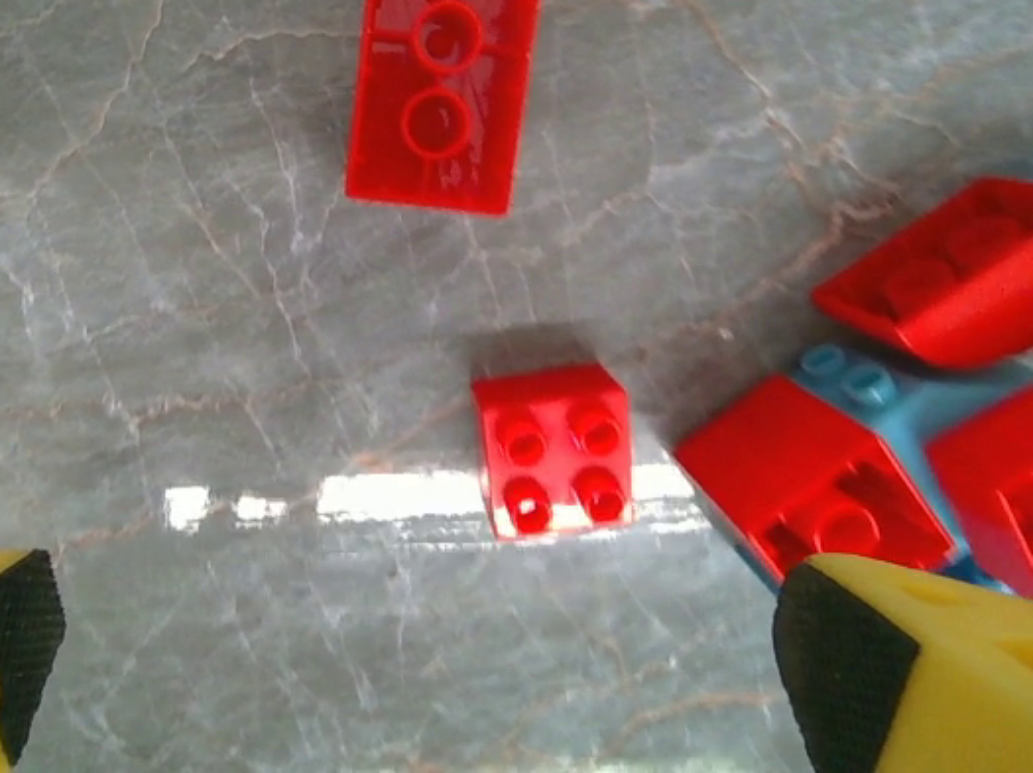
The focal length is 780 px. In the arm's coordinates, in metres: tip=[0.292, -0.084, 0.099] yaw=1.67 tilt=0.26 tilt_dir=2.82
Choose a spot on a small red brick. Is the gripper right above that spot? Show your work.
Small red brick: pixel (553, 449)
Spot straight below the gripper: (382, 372)
Error right in the picture ≈ 0.035 m
Error up in the picture ≈ -0.013 m
Picture right, in the arm's axes = (cos(yaw), sin(yaw)) = (cos(1.67), sin(1.67)) = (-0.099, 0.995)
Picture up, in the arm's axes = (-sin(yaw), cos(yaw)) = (-0.995, -0.099)
Move = error right · picture right + error up · picture up = 0.035 · (-0.099, 0.995) + (-0.013) · (-0.995, -0.099) = (0.009, 0.036) m
Target = tip + move = (0.292, -0.084) + (0.009, 0.036) = (0.301, -0.048) m
Length of the move = √(0.009² + 0.036²) = 0.037 m
Lined up (within 0.02 m)? 0.037 ≥ 0.02, so no
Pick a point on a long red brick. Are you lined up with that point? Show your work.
Long red brick: pixel (449, 18)
Spot straight below the gripper: (382, 372)
Error right in the picture ≈ 0.013 m
Error up in the picture ≈ 0.075 m
Picture right, in the arm's axes = (cos(yaw), sin(yaw)) = (cos(1.67), sin(1.67)) = (-0.099, 0.995)
Picture up, in the arm's axes = (-sin(yaw), cos(yaw)) = (-0.995, -0.099)
Move = error right · picture right + error up · picture up = 0.013 · (-0.099, 0.995) + 0.075 · (-0.995, -0.099) = (-0.076, 0.006) m
Target = tip + move = (0.292, -0.084) + (-0.076, 0.006) = (0.216, -0.078) m
Length of the move = √((-0.076)² + 0.006²) = 0.076 m
Lined up (within 0.02 m)? 0.076 ≥ 0.02, so no
